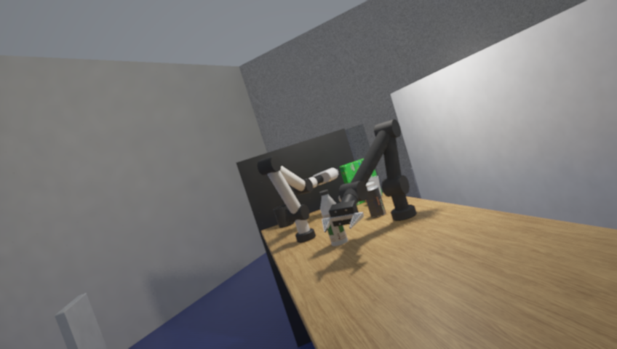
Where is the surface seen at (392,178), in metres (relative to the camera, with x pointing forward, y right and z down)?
(1.361, 0.310, 0.015)

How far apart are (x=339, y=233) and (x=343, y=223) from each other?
0.504 ft

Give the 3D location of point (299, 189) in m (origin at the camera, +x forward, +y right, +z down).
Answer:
(1.660, -0.041, 0.067)

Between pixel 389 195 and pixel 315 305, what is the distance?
622 mm

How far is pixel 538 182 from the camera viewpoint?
1319 millimetres

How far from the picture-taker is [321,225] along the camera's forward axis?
1.684 metres

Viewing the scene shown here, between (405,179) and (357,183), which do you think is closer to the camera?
(357,183)

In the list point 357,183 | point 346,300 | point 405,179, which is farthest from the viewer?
point 405,179

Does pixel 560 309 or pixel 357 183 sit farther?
pixel 357 183

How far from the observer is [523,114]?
1288 mm

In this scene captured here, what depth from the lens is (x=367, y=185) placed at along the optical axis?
1742 millimetres

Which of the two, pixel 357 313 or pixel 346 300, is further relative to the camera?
pixel 346 300

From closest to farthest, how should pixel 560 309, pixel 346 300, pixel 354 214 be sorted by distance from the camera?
pixel 560 309
pixel 346 300
pixel 354 214

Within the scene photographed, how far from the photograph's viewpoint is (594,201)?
1134 mm

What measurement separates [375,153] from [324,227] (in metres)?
0.384

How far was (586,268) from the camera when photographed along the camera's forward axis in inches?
26.49

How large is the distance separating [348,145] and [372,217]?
0.851 metres

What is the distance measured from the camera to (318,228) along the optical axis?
5.399ft

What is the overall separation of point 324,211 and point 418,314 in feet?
2.068

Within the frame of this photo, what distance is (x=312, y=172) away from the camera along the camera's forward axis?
2.251 metres

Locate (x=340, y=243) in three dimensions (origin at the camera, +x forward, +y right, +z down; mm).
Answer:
(1296, 111, 244)

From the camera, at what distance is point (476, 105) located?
1.501 metres

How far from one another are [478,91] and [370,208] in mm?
629
